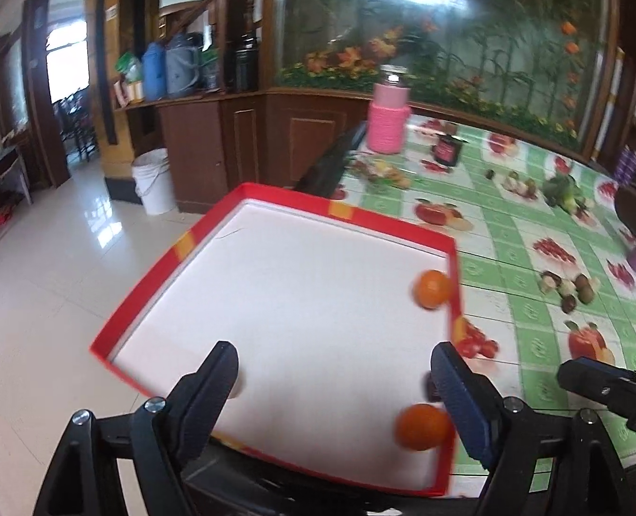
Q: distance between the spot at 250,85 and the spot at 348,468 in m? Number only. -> 1.535
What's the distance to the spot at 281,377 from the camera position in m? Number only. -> 0.195
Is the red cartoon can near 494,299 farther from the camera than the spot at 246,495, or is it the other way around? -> No red cartoon can visible.
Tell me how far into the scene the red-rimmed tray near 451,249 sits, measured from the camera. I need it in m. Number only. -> 0.298
